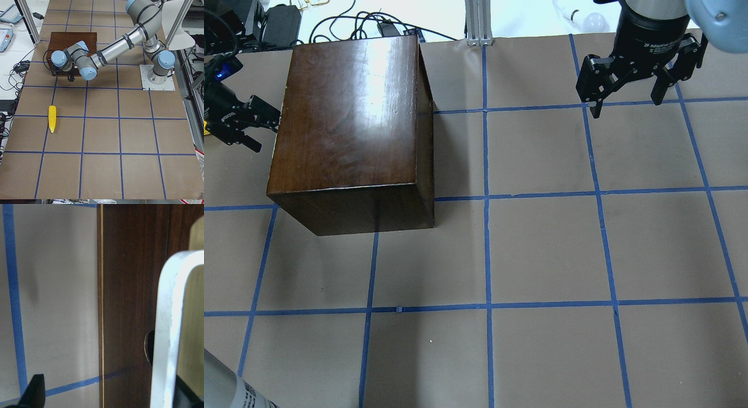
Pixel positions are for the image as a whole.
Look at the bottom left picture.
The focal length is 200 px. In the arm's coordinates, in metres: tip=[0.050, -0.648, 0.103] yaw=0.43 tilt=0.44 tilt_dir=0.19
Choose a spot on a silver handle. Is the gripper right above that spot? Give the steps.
Silver handle: at (167, 331)
Spot straight below the gripper: (63, 335)
Gap right in the image ≈ 0.014 m
Gap up in the image ≈ 0.053 m
Image right, in the arm's axes = (cos(yaw), sin(yaw)) = (cos(0.43), sin(0.43)) = (0.909, 0.417)
Image up, in the arm's axes = (-sin(yaw), cos(yaw)) = (-0.417, 0.909)
Move = gap right × image right + gap up × image up = 0.014 × (0.909, 0.417) + 0.053 × (-0.417, 0.909) = (-0.009, 0.054) m
Target = tip + move = (0.050, -0.648) + (-0.009, 0.054) = (0.041, -0.594) m
Length of the move = √((-0.009)² + 0.054²) = 0.055 m
Lined up (within 0.02 m)? 0.055 ≥ 0.02, so no
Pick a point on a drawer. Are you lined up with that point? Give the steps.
Drawer: at (133, 310)
Spot straight below the gripper: (63, 335)
Gap right in the image ≈ 0.051 m
Gap up in the image ≈ 0.045 m
Image right, in the arm's axes = (cos(yaw), sin(yaw)) = (cos(0.43), sin(0.43)) = (0.909, 0.417)
Image up, in the arm's axes = (-sin(yaw), cos(yaw)) = (-0.417, 0.909)
Move = gap right × image right + gap up × image up = 0.051 × (0.909, 0.417) + 0.045 × (-0.417, 0.909) = (0.028, 0.062) m
Target = tip + move = (0.050, -0.648) + (0.028, 0.062) = (0.078, -0.586) m
Length of the move = √(0.028² + 0.062²) = 0.068 m
Lined up (within 0.02 m)? 0.068 ≥ 0.02, so no
